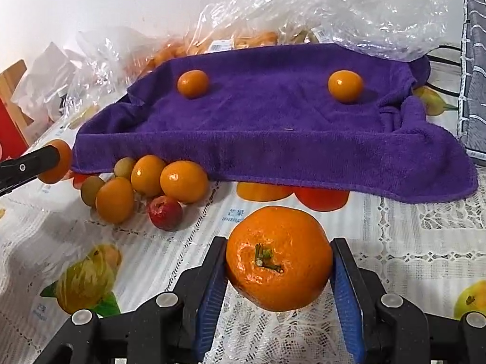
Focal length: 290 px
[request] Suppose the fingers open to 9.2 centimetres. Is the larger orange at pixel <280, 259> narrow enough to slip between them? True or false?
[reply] true
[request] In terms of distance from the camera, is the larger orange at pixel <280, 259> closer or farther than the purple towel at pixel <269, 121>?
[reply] closer
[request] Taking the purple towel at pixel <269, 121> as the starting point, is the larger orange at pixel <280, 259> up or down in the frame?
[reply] down
